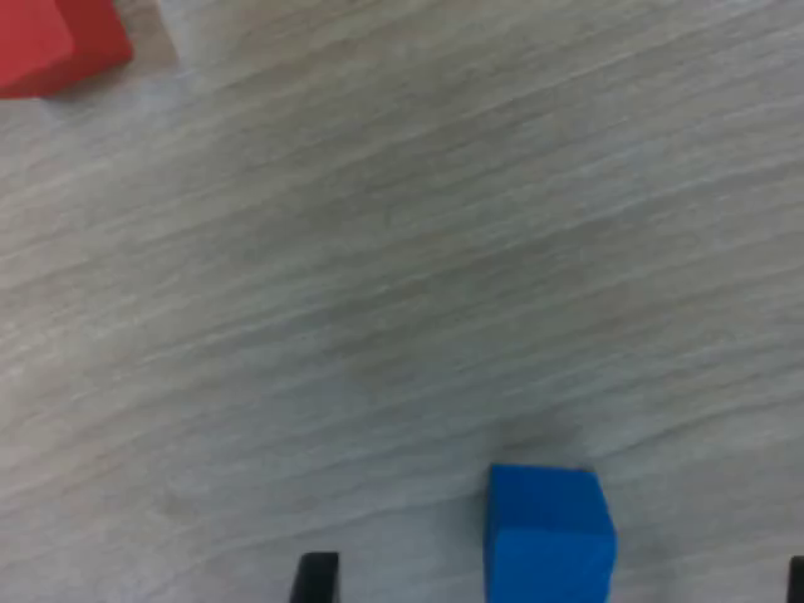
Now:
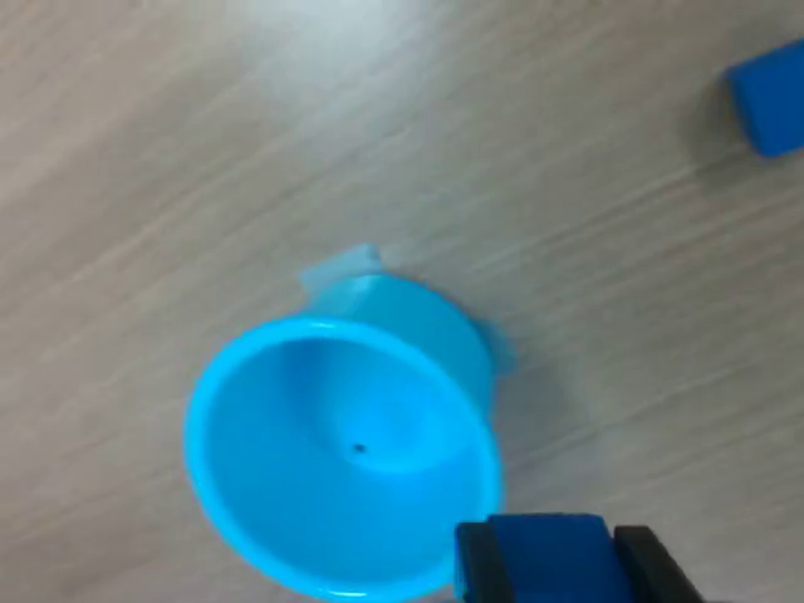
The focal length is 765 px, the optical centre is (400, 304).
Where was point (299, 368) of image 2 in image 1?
out of view
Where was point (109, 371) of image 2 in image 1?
out of view
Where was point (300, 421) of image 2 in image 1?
out of view
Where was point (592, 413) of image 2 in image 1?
out of view
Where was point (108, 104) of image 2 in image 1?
out of view
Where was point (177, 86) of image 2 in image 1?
out of view
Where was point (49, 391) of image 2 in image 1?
out of view
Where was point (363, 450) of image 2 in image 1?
out of view
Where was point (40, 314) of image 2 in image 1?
out of view
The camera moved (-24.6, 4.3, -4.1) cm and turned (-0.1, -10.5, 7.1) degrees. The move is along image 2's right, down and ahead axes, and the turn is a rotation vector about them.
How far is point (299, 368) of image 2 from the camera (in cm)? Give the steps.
In image 1: out of view, so can't triangulate
Depth ≈ 29.9 cm
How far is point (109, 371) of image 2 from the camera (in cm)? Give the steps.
In image 1: out of view, so can't triangulate
Depth ≈ 33.2 cm
